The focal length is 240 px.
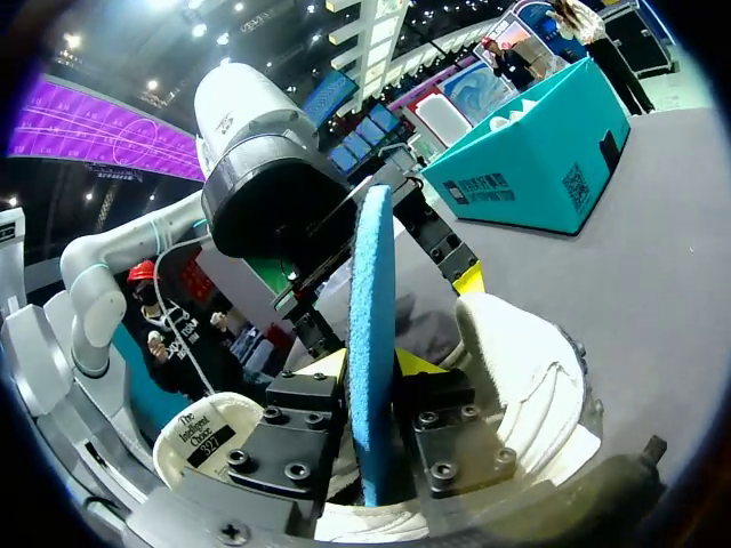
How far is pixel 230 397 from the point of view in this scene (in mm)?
101

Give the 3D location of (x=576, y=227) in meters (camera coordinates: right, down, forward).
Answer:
(0.228, -0.039, 0.195)

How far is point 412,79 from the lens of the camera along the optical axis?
21.653 feet

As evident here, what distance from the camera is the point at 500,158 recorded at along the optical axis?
0.234 metres

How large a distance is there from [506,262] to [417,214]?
0.210 metres

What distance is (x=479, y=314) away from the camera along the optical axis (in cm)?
8.5

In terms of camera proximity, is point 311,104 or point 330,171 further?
point 311,104

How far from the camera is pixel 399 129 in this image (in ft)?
22.994

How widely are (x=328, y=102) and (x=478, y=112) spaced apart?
4.735 meters

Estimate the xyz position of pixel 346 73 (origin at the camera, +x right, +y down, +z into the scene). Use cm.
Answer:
(-76.7, -597.2, 591.9)

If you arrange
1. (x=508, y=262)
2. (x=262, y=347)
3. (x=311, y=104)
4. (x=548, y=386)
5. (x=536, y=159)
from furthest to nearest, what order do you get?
(x=311, y=104) → (x=262, y=347) → (x=508, y=262) → (x=536, y=159) → (x=548, y=386)

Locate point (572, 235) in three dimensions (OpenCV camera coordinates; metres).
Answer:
(0.230, -0.031, 0.204)

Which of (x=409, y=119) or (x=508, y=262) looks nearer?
(x=508, y=262)

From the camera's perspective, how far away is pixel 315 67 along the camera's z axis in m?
5.359

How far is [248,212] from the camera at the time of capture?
10.1 cm

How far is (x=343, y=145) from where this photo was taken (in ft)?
23.246

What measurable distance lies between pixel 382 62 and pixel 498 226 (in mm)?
8702

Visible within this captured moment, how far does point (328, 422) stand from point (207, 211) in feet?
0.356

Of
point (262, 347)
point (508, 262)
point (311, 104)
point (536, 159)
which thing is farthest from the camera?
point (311, 104)

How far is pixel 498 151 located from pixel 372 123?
315.60 inches

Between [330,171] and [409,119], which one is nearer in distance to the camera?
[330,171]

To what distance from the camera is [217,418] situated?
94mm

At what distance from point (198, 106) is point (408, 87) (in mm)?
8910
